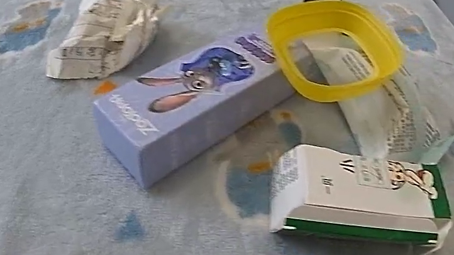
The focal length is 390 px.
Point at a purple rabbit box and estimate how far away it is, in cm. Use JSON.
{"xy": [163, 118], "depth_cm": 18.0}
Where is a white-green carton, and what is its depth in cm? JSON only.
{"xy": [324, 191], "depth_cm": 17.1}
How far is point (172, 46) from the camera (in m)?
0.266
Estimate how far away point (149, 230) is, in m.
0.180
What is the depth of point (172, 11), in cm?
29.6
